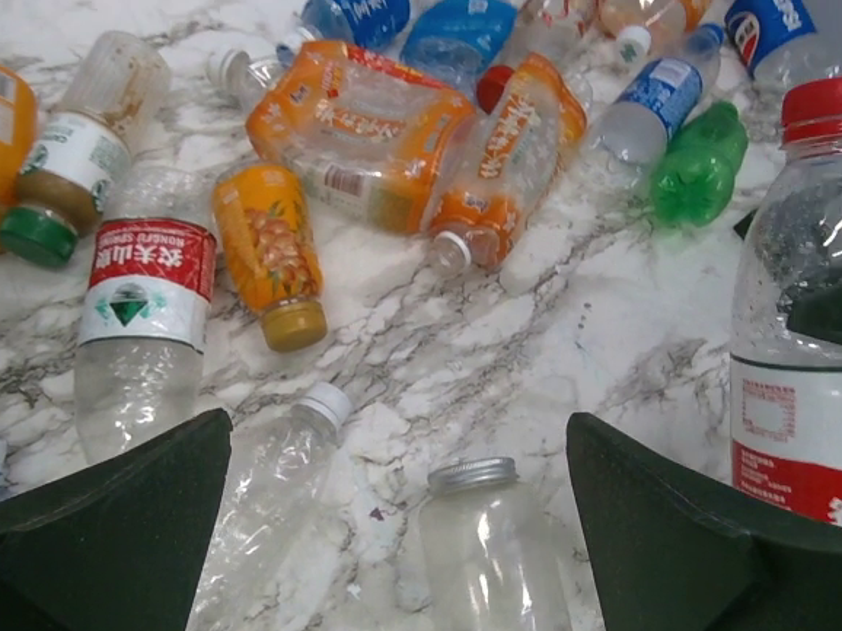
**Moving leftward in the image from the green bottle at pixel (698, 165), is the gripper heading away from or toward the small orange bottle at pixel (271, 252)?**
Toward

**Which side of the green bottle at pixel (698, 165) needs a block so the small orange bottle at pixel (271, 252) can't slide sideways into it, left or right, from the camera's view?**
Left

